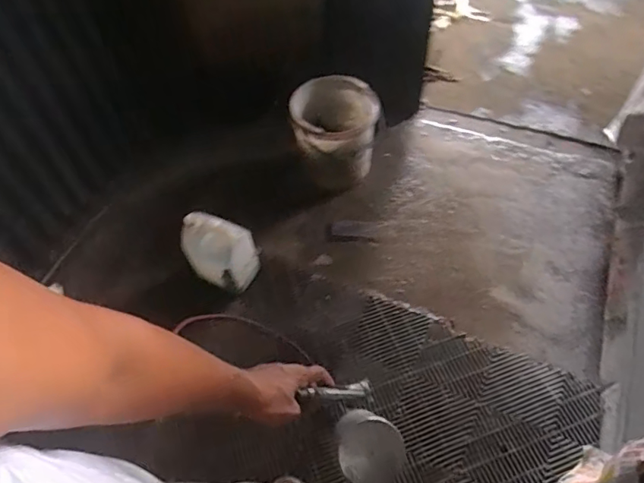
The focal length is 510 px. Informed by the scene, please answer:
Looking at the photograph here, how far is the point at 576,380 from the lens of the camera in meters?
1.423

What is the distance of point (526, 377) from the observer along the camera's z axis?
4.710 ft

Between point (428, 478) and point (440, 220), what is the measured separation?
0.842m

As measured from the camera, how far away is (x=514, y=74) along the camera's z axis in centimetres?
214.4

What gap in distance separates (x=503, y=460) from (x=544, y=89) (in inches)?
60.15

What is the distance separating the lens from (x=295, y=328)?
1.518 m

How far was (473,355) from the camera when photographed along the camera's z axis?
4.854 feet

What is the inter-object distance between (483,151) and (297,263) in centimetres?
85.8

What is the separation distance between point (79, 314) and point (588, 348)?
60.01 inches

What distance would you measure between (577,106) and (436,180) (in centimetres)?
71.6

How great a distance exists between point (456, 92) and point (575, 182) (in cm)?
61.1

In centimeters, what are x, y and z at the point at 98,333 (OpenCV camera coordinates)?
(-15.8, 6.5, 35.7)

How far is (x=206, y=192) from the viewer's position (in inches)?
73.65

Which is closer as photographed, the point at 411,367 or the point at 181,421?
the point at 181,421

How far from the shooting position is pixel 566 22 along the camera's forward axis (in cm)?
234.7

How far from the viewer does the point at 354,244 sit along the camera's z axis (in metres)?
1.752

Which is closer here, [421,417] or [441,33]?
[421,417]

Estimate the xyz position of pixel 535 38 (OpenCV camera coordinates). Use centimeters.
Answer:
(95.9, -91.4, 227.8)

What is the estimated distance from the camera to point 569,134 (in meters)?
1.988

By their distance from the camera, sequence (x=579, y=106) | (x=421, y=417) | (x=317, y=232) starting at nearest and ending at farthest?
(x=421, y=417), (x=317, y=232), (x=579, y=106)

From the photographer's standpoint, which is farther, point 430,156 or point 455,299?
point 430,156

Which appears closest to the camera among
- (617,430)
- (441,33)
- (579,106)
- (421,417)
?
(617,430)

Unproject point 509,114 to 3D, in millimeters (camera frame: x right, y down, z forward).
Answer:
(765, -518, 2060)
